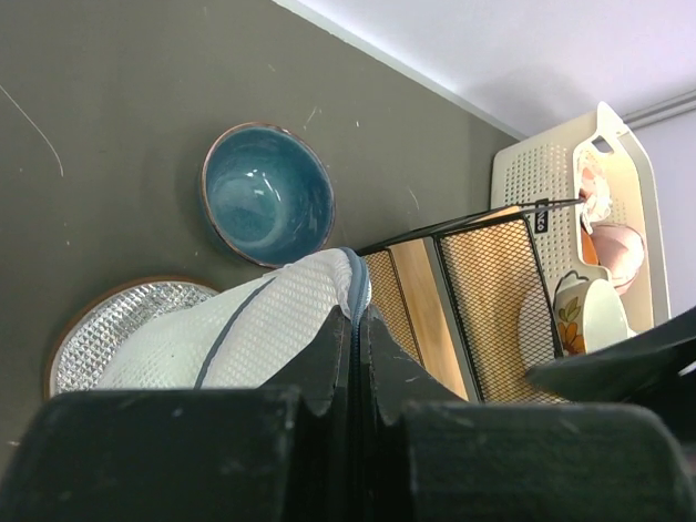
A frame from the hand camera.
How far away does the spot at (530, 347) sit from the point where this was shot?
436 millimeters.

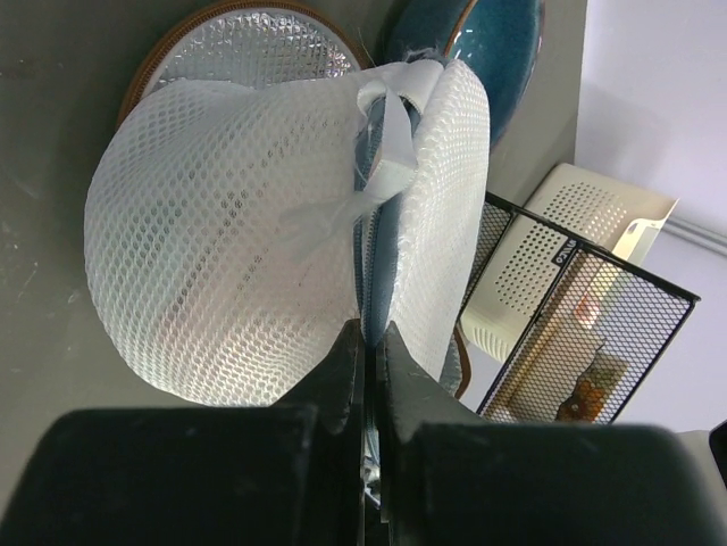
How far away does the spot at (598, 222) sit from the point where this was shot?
696 millimeters.

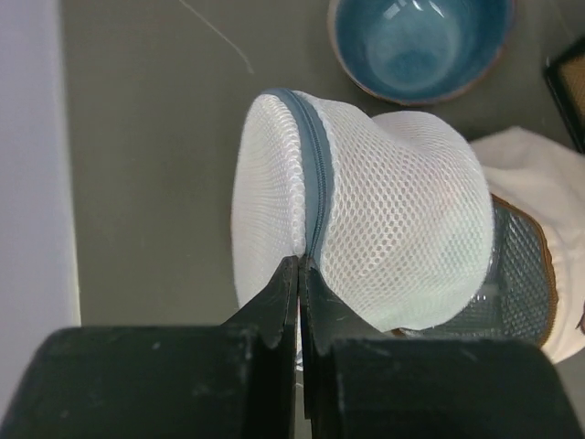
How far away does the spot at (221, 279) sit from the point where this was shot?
389 millimeters.

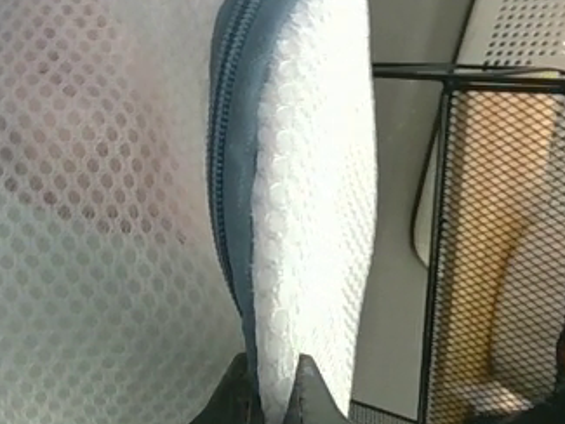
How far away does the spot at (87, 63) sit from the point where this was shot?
133 millimeters.

